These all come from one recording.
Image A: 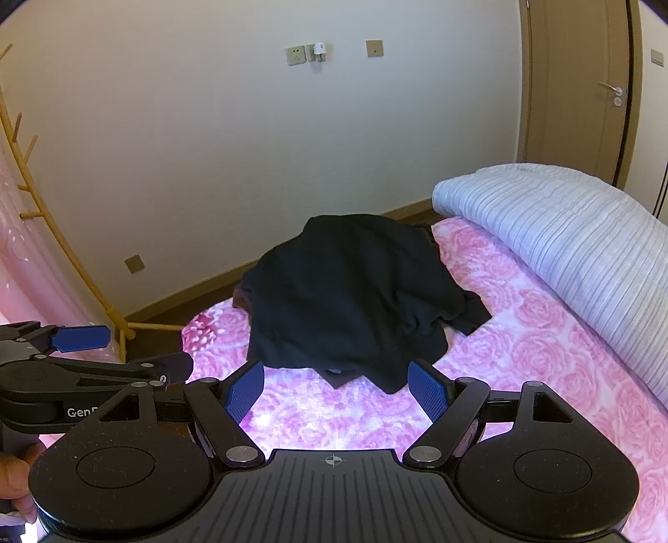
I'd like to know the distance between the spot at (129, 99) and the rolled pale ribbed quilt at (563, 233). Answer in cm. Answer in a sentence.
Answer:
The distance separating the spot at (129, 99) and the rolled pale ribbed quilt at (563, 233) is roughly 146.0 cm.
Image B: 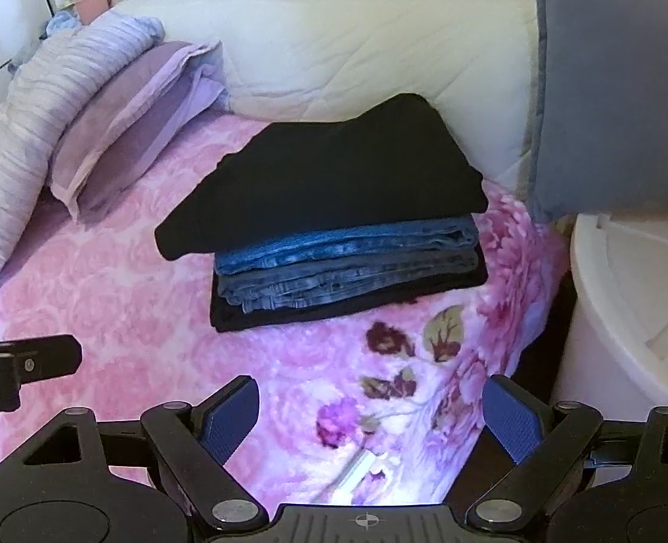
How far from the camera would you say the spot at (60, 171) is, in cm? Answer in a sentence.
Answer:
Looking through the camera, the spot at (60, 171) is about 72.1 cm away.
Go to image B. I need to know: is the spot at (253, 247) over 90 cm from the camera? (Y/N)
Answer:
N.
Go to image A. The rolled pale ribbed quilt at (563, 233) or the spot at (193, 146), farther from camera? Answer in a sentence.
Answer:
Comparing how far the rolled pale ribbed quilt at (563, 233) and the spot at (193, 146) are from the camera, the farther is the spot at (193, 146).
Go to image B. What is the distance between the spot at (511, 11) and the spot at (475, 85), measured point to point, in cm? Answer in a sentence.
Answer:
A string stretched from the spot at (511, 11) to the spot at (475, 85) would measure 12.5 cm.
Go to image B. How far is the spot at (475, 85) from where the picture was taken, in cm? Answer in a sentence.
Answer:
Relative to the camera, the spot at (475, 85) sits at a depth of 56.3 cm.
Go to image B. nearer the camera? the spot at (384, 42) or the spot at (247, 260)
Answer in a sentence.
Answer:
Between the spot at (384, 42) and the spot at (247, 260), the one more in the foreground is the spot at (247, 260).
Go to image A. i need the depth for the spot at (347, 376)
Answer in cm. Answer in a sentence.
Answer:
Seen from the camera, the spot at (347, 376) lies at a depth of 49.6 cm.
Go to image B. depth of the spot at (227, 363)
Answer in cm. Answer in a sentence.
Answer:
In camera coordinates, the spot at (227, 363) has a depth of 48.8 cm.
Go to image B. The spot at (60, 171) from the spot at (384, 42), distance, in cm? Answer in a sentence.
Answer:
The direct distance between the spot at (60, 171) and the spot at (384, 42) works out to 62.4 cm.
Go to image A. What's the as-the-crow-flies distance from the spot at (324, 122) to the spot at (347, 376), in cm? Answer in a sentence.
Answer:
The real-world distance between the spot at (324, 122) and the spot at (347, 376) is approximately 116.2 cm.
